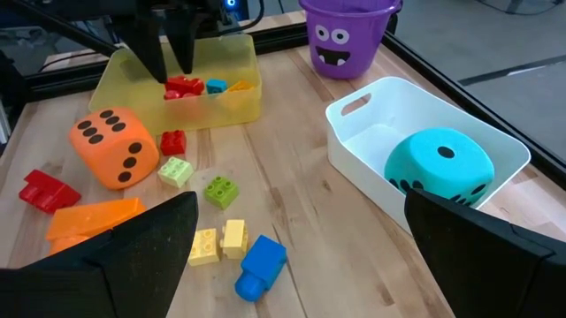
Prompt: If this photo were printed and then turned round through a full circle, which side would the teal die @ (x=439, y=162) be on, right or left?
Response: right

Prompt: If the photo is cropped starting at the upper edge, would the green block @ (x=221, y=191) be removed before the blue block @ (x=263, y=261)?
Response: yes

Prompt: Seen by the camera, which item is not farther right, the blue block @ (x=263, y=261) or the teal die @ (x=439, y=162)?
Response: the blue block

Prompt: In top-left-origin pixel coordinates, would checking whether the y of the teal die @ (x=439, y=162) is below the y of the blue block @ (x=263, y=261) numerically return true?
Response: yes

